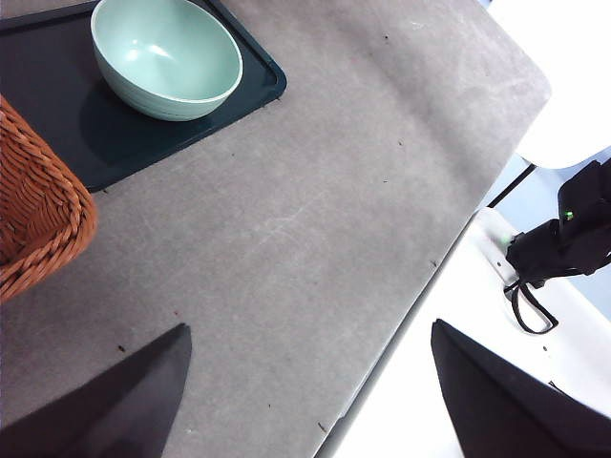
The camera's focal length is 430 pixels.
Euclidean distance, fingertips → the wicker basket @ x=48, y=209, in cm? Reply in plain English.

From the end effector fingertips to the wicker basket @ x=48, y=209 it is 22.1 cm.

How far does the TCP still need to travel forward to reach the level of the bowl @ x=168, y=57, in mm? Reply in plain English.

The remaining forward travel before the fingers are even with the bowl @ x=168, y=57 is 341 mm.

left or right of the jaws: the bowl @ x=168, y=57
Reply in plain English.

To center on the bowl @ x=168, y=57, the arm must translate left.

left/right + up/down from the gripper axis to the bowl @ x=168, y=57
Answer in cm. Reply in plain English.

The in-plane displacement from the gripper axis to the bowl @ x=168, y=57 amounts to 13.8 cm to the left and 7.9 cm up.

